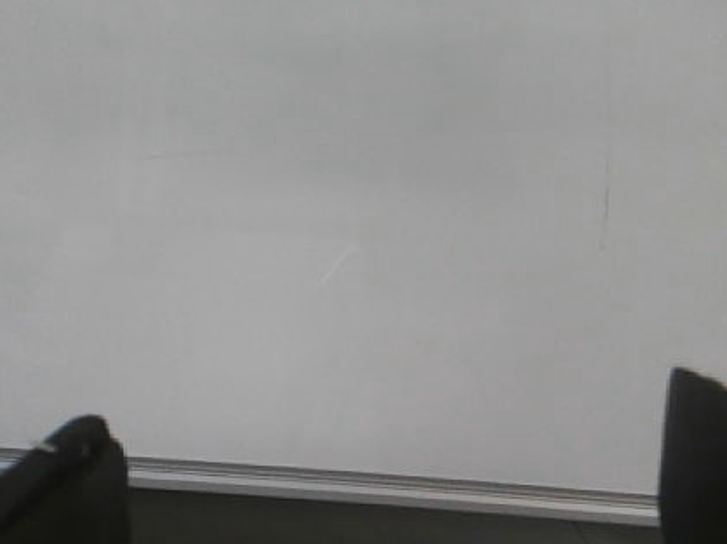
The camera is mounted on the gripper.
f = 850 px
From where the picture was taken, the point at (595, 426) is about 37.9 cm away.
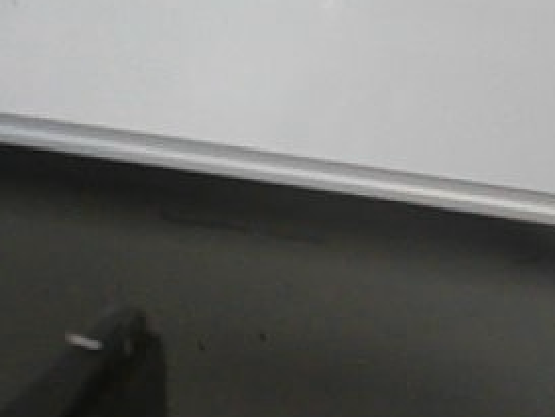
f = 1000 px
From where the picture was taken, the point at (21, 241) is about 124.1 cm away.
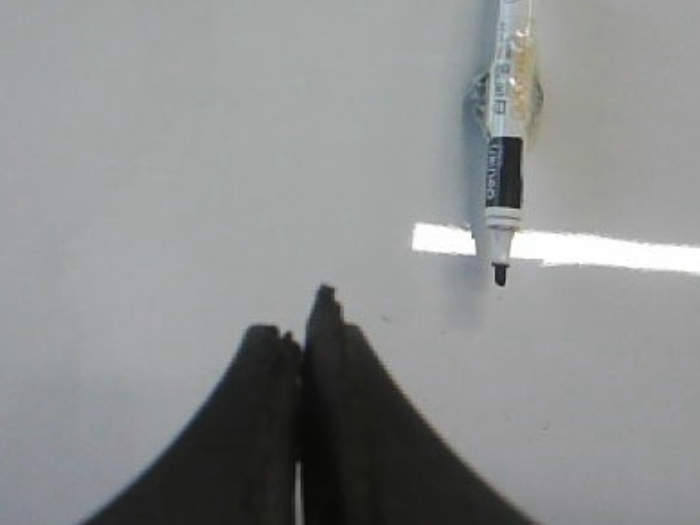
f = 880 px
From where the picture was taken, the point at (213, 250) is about 37.3 cm away.
